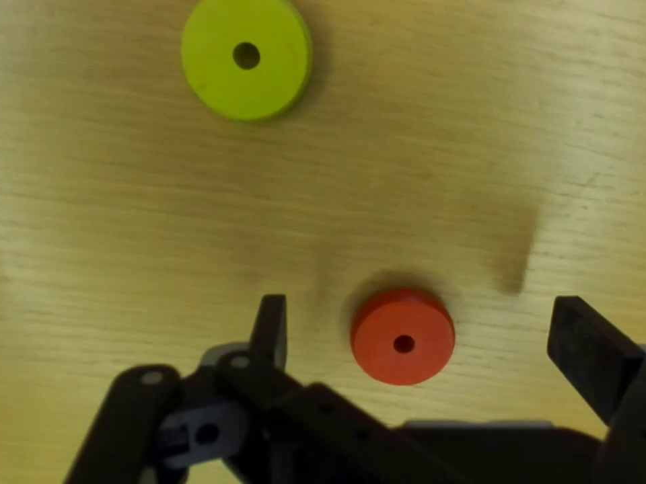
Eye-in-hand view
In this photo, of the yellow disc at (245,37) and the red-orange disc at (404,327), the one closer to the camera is the yellow disc.
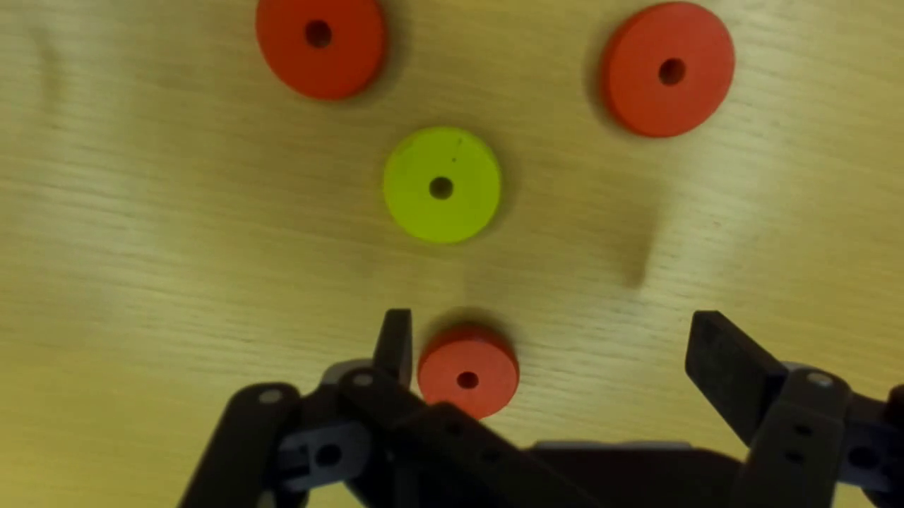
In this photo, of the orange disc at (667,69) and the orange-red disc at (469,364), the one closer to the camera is the orange disc.
